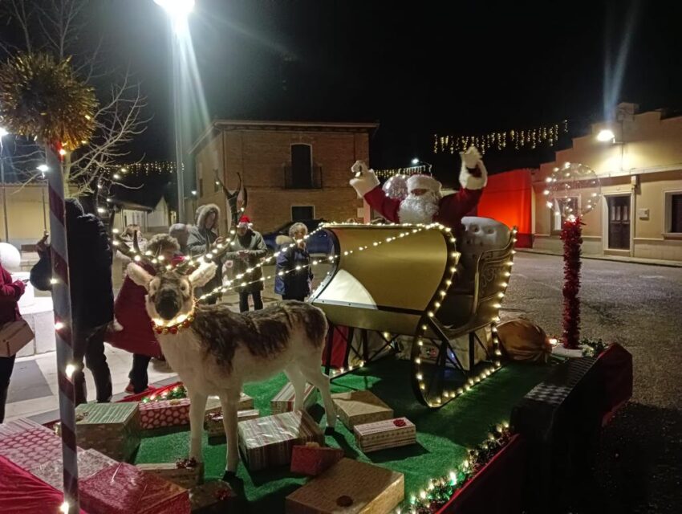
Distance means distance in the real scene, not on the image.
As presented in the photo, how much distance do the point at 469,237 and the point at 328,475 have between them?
10.8 ft

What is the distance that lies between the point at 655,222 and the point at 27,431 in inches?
828

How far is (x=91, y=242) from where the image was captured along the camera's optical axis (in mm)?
4328

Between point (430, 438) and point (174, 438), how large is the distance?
204 centimetres

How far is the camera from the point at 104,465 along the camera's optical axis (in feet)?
8.90

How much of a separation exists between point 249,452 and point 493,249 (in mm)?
3276

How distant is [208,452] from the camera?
3.77 m

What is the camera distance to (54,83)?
1.96 meters

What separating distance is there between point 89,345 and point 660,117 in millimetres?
20674

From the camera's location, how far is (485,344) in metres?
6.04

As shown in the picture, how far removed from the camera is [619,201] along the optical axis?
819 inches

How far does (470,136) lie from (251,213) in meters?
11.3

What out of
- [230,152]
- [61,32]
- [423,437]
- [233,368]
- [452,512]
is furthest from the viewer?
[230,152]

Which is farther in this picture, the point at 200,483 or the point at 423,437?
the point at 423,437

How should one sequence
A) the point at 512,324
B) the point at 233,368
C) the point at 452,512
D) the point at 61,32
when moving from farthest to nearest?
the point at 61,32, the point at 512,324, the point at 233,368, the point at 452,512

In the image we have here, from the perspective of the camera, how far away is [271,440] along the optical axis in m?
3.50

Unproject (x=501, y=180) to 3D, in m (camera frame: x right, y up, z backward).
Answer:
(8.68, 4.16, -27.41)

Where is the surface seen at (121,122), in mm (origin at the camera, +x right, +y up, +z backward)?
(-6103, 3738, -14055)

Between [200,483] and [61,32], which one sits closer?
[200,483]

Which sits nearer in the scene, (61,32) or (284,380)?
(284,380)

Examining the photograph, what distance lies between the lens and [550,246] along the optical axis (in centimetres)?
2400

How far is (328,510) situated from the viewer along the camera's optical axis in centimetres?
270

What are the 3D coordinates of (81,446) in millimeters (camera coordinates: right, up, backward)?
(-1756, -1284, -3420)
